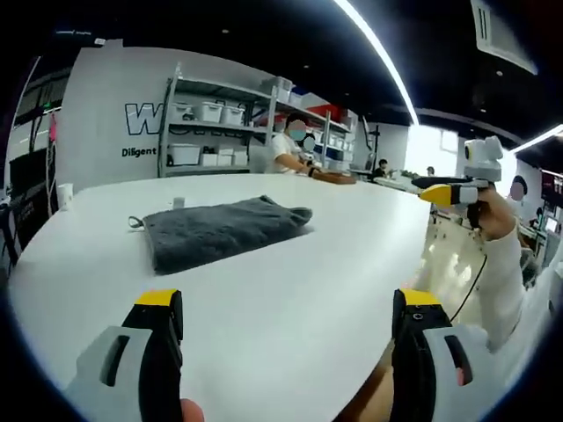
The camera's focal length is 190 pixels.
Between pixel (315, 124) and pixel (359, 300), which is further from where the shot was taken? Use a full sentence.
As for pixel (359, 300) and pixel (315, 124), the farther away is pixel (315, 124).
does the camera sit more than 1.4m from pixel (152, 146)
Yes
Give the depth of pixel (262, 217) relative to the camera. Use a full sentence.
The estimated depth of pixel (262, 217) from the camera is 0.39m.
